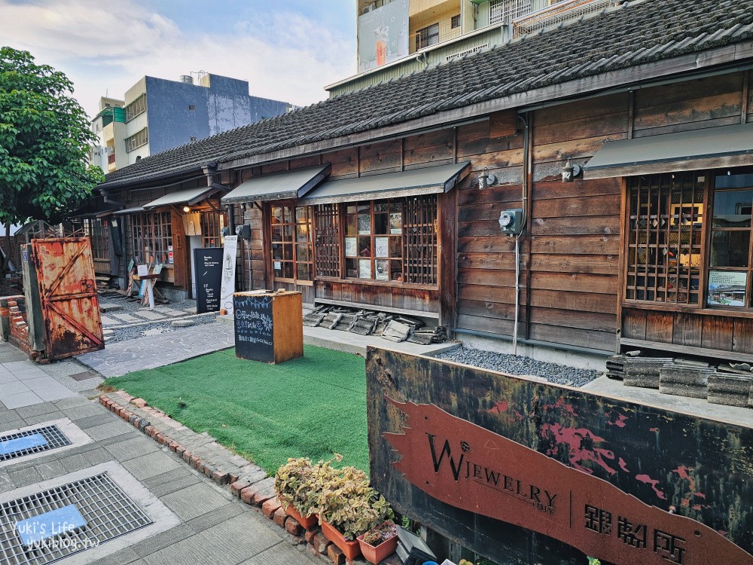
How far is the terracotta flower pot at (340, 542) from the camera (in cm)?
295.9
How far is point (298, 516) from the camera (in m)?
3.281
